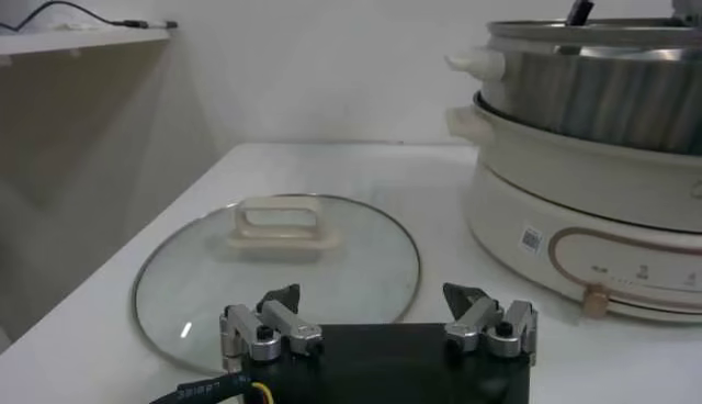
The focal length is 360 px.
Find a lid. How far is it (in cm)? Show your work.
Position in the image: (323, 243)
Edge pixels: (134, 314), (408, 234)
Size in the image = √((408 - 134)² + (314 - 234)²) = 285 px
True size ≈ 28.3 cm
Distance from the camera = focal length × true size / size in the image = 360 × 28.3 / 285 = 35.7 cm
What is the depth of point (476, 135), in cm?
34.6
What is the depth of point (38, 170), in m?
0.779
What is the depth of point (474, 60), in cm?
31.5
